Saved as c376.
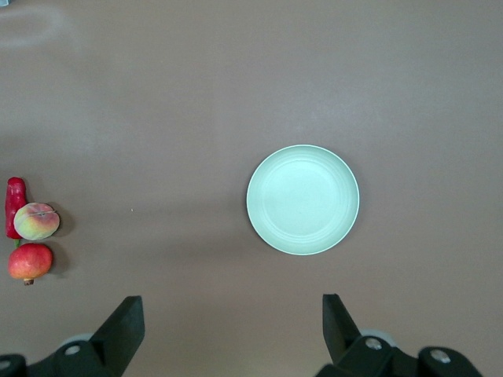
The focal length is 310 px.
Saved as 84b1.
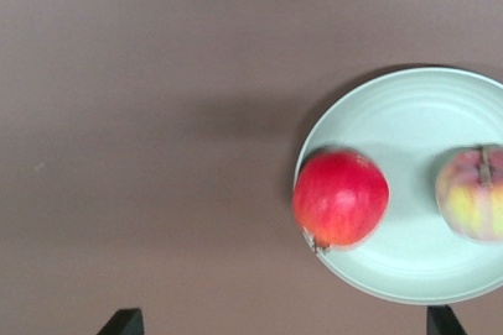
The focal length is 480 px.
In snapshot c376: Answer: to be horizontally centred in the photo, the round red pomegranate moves right.
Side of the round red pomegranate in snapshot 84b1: right.
